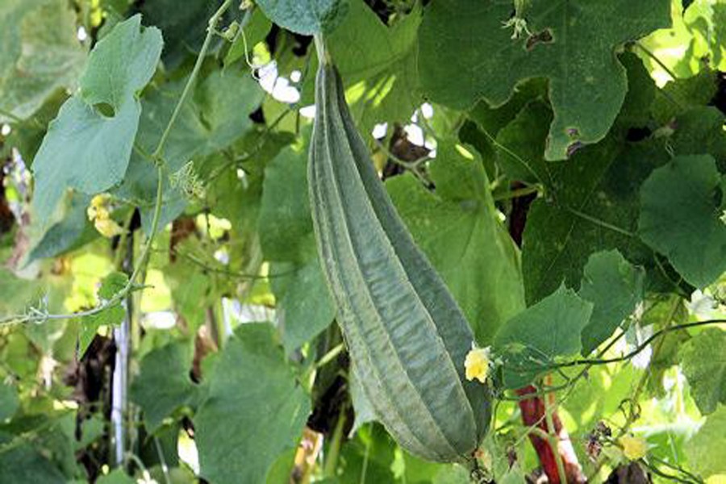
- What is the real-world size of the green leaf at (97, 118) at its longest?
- 0.16 m.
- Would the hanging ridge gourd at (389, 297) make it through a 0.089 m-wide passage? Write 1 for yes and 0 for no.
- 1
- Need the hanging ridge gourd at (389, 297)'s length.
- 0.29 m.
